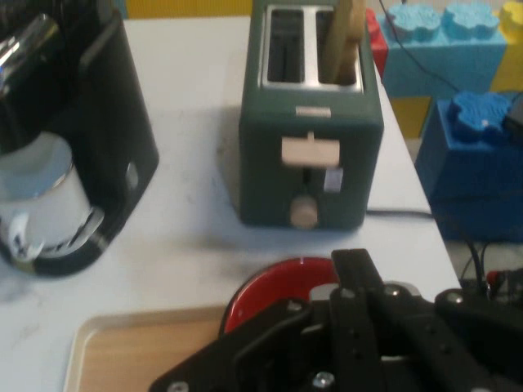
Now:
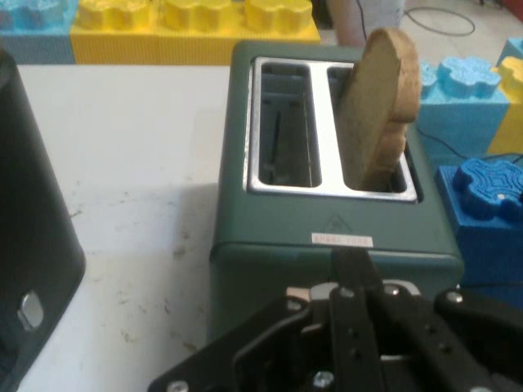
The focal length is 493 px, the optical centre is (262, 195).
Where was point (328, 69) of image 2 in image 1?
[317, 12]
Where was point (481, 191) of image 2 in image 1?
[468, 118]
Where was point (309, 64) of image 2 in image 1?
[303, 8]
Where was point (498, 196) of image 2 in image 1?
[482, 122]
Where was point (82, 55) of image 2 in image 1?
[135, 15]
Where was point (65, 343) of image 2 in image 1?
[150, 201]
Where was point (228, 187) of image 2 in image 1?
[249, 85]
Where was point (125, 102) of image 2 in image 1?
[175, 48]
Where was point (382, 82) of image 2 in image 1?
[344, 18]
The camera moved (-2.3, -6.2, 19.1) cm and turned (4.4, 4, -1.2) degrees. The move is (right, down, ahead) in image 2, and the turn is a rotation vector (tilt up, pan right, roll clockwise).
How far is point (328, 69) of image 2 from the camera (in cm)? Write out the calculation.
Same point in image 1: (317, 12)
Lens distortion: small
Corrected for the turn = (317, 12) rotated by (-4.4, -4, 1.2) degrees = (285, 56)
Shift in x = 285 − 328 = -43 px
Pixels from centre = 285 − 262 = 23 px
Depth = (focal length × move right − pixels from centre × move ahead) ÷ shift = (493 × (-2.3) − 23 × 19.1) ÷ (-43) = (-1133.9 − 439.3) ÷ (-43) = -1573.2 ÷ (-43) = 36.6 cm
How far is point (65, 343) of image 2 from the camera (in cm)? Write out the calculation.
Same point in image 1: (150, 201)
Lens distortion: small
Corrected for the turn = (150, 201) rotated by (-4.4, -4, 1.2) degrees = (112, 237)
Shift in y = 237 − 343 = -106 px
Pixels from centre = 237 − 195 = 42 px
Depth = (focal length × move down − pixels from centre × move ahead) ÷ shift = (493 × (-6.2) − 42 × 19.1) ÷ (-106) = (-3056.6 − 802.2) ÷ (-106) = -3858.8 ÷ (-106) = 36.4 cm
